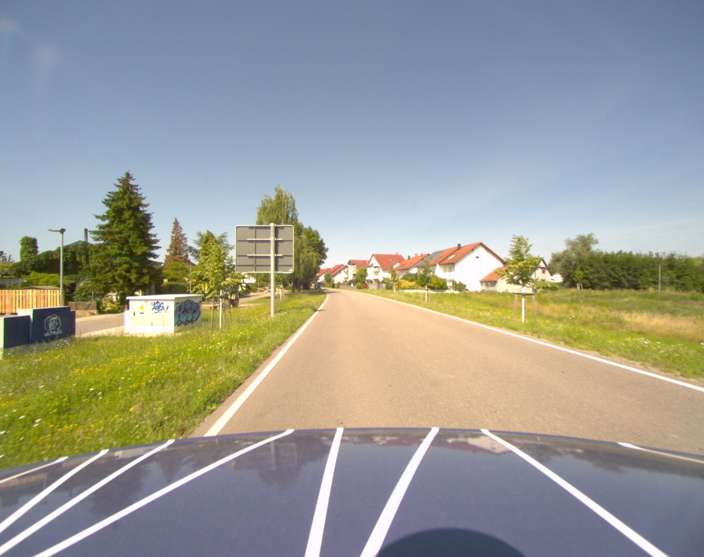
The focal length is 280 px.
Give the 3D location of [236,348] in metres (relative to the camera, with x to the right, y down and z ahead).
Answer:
(-3.09, 1.84, 7.26)

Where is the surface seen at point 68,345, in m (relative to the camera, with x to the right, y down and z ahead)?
(-11.02, 2.61, 10.34)

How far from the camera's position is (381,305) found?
20.8m

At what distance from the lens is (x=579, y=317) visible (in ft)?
93.0

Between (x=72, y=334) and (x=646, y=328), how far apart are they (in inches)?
1345

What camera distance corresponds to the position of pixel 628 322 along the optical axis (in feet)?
79.3

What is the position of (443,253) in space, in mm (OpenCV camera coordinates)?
(22022, -5926, 69872)

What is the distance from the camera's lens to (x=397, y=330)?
10.0 meters

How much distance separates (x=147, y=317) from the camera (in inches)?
537

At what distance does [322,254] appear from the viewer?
53597mm

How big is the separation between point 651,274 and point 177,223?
8949 cm

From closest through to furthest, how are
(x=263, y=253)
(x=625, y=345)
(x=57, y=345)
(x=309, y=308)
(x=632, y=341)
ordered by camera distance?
(x=57, y=345) < (x=263, y=253) < (x=309, y=308) < (x=625, y=345) < (x=632, y=341)

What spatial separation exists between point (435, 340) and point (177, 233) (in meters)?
49.8

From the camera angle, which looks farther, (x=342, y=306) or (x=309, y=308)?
(x=342, y=306)

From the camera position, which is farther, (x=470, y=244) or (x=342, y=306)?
(x=470, y=244)

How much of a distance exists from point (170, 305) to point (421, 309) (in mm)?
14011

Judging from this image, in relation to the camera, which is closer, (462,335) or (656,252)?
(462,335)

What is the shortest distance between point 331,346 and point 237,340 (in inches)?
103

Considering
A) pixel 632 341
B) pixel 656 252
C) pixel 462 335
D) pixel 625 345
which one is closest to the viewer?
pixel 462 335

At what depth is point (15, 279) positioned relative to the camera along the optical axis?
24106 millimetres

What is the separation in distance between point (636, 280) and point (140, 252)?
8387 centimetres

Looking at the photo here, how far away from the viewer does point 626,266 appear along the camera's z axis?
60.2m

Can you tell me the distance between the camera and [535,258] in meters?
13.2
